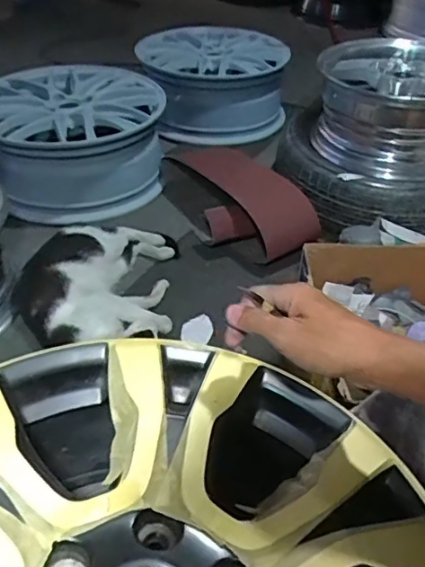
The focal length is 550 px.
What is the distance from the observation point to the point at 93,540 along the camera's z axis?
42.2cm

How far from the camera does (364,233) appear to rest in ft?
3.682

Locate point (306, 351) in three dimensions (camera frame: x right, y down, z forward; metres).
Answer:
(0.071, 0.051, 0.411)

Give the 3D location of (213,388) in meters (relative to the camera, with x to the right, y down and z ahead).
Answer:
(0.001, 0.094, 0.500)

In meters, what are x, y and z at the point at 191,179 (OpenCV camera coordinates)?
(-0.054, -0.280, 1.490)

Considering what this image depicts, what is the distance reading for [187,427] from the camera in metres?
0.476

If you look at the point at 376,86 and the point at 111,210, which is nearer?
the point at 376,86

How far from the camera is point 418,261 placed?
3.468 feet

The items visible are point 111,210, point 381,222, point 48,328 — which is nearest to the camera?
point 48,328

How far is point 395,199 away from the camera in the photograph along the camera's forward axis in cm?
122.1

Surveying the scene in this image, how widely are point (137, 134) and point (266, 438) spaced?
0.979 meters

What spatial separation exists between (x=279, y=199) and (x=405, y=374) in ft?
3.149

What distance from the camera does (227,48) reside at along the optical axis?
70.10 inches

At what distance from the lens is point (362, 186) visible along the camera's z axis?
4.074 feet

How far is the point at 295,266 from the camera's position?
3.979ft

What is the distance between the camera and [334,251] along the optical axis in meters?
1.029

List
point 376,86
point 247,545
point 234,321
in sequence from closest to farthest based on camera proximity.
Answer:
1. point 247,545
2. point 234,321
3. point 376,86

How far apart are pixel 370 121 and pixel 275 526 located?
1030 mm

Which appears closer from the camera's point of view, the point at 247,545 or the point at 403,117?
the point at 247,545

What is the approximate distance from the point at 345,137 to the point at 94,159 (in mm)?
601

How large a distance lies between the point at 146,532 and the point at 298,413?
0.566 ft

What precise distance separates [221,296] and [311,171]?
0.380 m

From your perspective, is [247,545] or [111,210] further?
[111,210]
